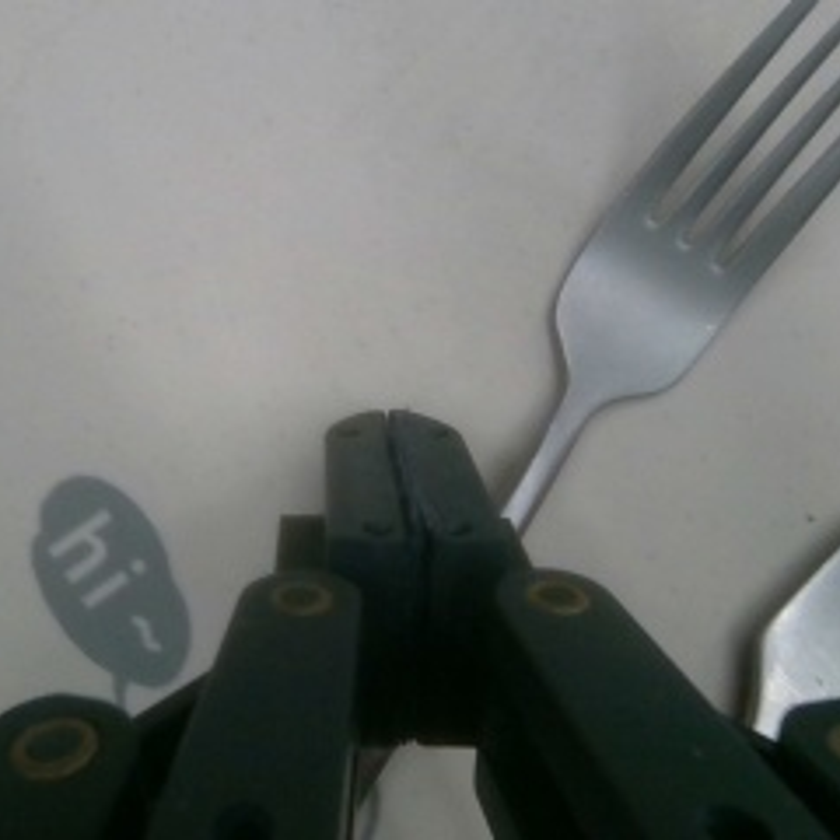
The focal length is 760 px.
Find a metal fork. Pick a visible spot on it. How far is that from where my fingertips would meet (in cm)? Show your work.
Where the fingertips would meet: pixel (377, 464), depth ~ 11.2 cm
Metal fork: pixel (670, 264), depth ~ 11.6 cm
Forward = object depth - fingertip depth = 11.6 - 11.2 = 0.4 cm
Right of the fingertips ~ 4.5 cm
Down from the fingertips ~ -3.0 cm
Distance = sqrt(forward**2 + right**2 + down**2) = sqrt(0.4**2 + 4.5**2 + (-3.0)**2) = 5.4 cm
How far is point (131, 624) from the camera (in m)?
0.11
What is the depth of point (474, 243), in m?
0.12
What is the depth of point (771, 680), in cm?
10.9
